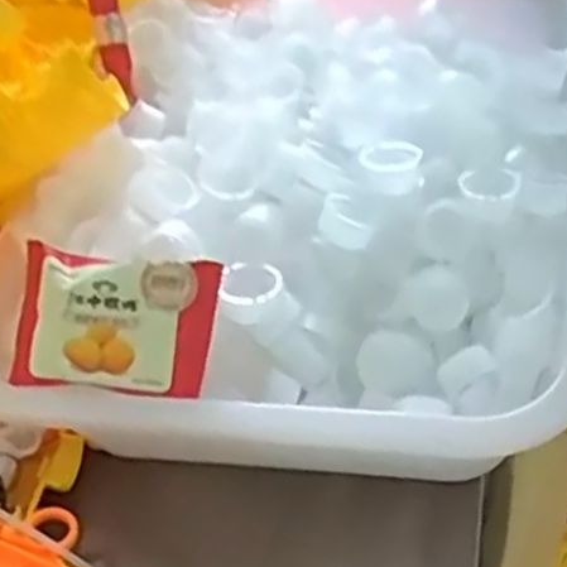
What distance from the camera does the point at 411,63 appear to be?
52.6cm

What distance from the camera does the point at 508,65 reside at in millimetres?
533

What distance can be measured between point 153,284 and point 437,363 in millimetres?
135

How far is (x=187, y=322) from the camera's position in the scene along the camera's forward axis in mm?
399

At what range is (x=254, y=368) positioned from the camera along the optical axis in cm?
42.0

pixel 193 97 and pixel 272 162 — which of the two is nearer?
pixel 272 162

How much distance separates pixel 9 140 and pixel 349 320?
0.601 feet

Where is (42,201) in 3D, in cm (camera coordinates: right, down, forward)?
(-12.1, -4.0, 48.2)

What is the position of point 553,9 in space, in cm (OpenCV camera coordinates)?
(16.4, -16.4, 56.0)

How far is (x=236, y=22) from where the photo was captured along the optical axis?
59.2 centimetres

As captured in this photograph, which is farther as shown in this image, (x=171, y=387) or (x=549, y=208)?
(x=549, y=208)

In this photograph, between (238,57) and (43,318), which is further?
(238,57)

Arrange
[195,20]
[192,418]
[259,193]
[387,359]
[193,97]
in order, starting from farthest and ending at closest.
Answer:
[195,20]
[193,97]
[259,193]
[387,359]
[192,418]

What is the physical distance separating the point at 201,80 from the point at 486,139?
0.167 metres

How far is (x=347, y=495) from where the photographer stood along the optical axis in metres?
0.437

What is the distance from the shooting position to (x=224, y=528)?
44.6cm

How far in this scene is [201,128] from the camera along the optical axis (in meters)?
0.496

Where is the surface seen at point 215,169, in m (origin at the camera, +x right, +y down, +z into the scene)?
(-0.033, -0.055, 0.467)

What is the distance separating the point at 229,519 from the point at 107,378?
0.102 metres

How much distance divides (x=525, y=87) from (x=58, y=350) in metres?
0.289

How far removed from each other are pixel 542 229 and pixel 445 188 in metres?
0.053

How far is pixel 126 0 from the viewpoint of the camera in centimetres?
63.5

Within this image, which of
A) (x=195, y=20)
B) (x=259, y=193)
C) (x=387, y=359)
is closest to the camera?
(x=387, y=359)
